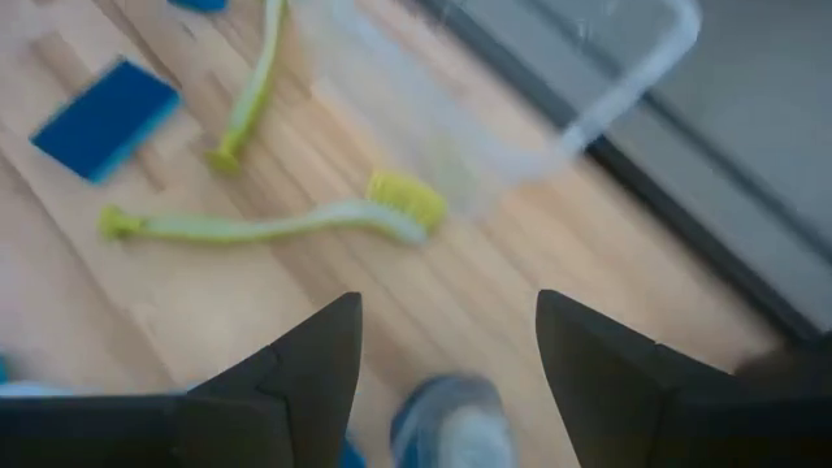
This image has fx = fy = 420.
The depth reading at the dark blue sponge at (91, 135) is 35 cm.
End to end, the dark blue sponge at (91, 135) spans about 10 cm.
